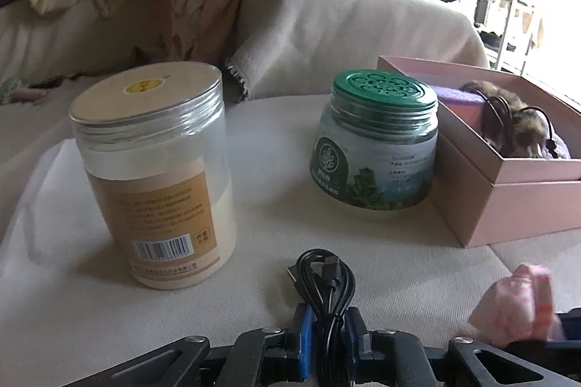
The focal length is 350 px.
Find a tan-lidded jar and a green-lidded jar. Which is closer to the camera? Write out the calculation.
Tan-lidded jar: at (148, 126), depth ≈ 11.8 cm
Green-lidded jar: at (374, 149), depth ≈ 19.5 cm
Comparison: 11.8 < 19.5
Closer to the camera: tan-lidded jar
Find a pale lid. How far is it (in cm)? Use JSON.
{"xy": [153, 88], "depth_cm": 13.1}
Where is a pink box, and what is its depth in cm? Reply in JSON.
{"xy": [489, 198], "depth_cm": 19.4}
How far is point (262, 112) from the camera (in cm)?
33.5
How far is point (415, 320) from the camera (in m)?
0.177
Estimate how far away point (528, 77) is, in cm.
191.5
